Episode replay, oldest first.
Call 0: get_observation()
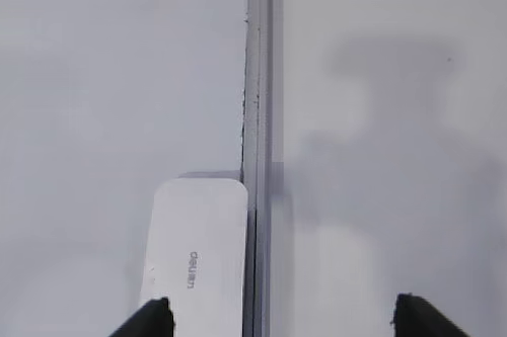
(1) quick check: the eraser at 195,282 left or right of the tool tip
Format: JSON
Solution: {"answer": "left"}
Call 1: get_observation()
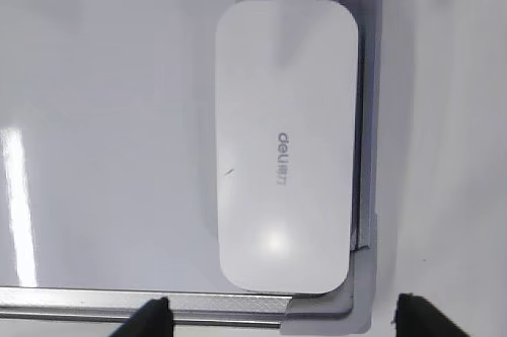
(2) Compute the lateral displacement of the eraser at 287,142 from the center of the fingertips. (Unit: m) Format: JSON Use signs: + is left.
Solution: {"left_m": -0.005}
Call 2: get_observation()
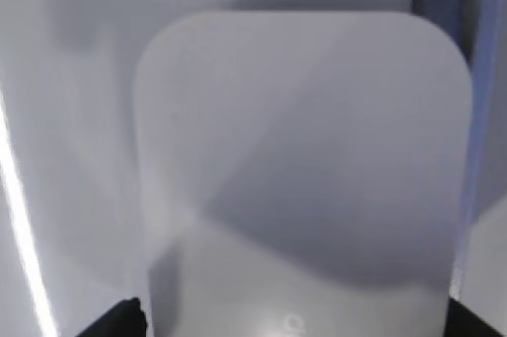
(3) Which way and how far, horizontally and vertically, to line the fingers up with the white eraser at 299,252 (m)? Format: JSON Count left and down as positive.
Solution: {"left_m": -0.003, "down_m": -0.028}
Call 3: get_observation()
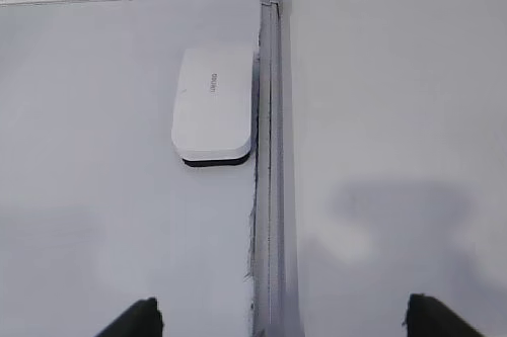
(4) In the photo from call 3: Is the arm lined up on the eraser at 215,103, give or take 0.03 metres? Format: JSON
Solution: {"answer": false}
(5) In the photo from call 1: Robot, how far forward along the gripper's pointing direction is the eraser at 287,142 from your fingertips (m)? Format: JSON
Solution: {"answer_m": 0.113}
